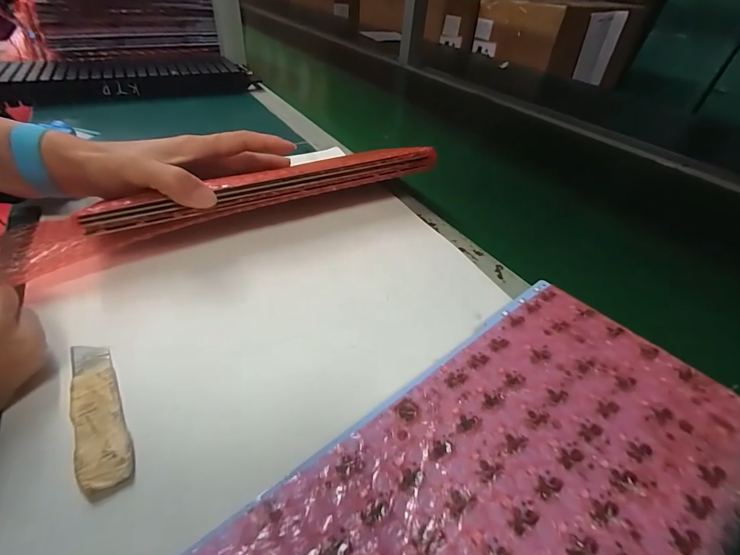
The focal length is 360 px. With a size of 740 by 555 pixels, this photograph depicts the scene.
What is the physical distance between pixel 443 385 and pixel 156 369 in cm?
15.6

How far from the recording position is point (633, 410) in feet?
0.574

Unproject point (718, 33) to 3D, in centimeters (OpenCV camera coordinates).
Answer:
(162.2, -113.6, 165.8)

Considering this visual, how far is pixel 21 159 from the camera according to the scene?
25.5cm

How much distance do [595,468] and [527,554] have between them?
0.050 metres

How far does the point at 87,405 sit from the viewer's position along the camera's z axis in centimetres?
17.6

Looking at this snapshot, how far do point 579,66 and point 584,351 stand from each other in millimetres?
1582

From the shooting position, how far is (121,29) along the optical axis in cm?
63.7

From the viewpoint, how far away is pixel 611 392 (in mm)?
182

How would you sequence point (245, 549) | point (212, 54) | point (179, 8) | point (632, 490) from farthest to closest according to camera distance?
point (212, 54) → point (179, 8) → point (632, 490) → point (245, 549)

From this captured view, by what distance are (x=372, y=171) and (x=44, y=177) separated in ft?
0.822

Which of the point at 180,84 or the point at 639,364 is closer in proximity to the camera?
the point at 639,364

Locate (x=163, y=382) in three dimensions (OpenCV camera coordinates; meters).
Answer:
(-0.111, 0.056, 0.191)

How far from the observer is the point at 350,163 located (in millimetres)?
307

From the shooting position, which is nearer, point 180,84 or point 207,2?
point 180,84

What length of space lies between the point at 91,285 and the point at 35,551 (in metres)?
0.159

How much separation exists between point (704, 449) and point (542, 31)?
1.505m

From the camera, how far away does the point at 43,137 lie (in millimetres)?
252

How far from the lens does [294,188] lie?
288 millimetres

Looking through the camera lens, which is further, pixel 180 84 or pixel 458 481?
pixel 180 84

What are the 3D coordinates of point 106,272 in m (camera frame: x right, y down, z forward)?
(-0.188, -0.003, 0.254)

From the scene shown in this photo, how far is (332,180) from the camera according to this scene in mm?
299

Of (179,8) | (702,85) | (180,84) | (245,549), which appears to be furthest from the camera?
(702,85)
